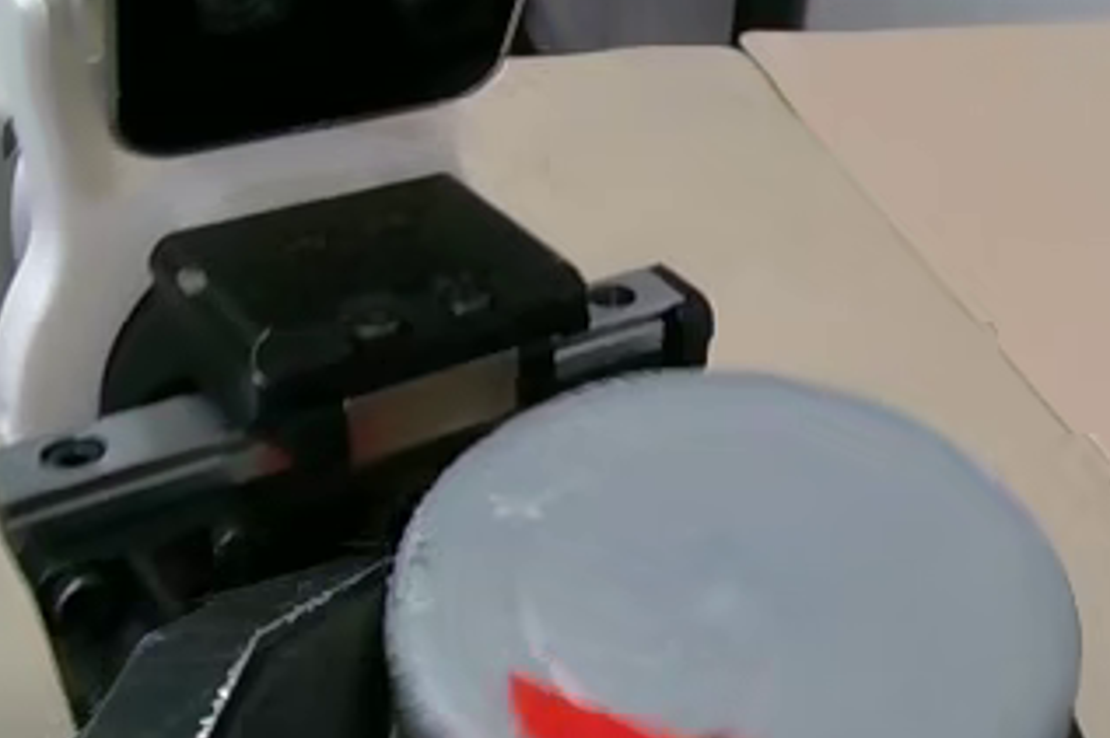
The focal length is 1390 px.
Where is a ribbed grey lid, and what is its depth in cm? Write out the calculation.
Pixel: (754, 561)
Edge pixels: (394, 595), (1063, 732)
Apparent size = sqrt((1063 - 394)**2 + (732 - 595)**2) = 683 px
True size ~ 4.4 cm
Depth = focal length * true size / apparent size = 1390 * 4.4 / 683 = 9.0 cm
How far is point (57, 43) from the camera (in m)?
0.12
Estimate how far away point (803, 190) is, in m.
0.53
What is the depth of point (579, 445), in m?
0.10
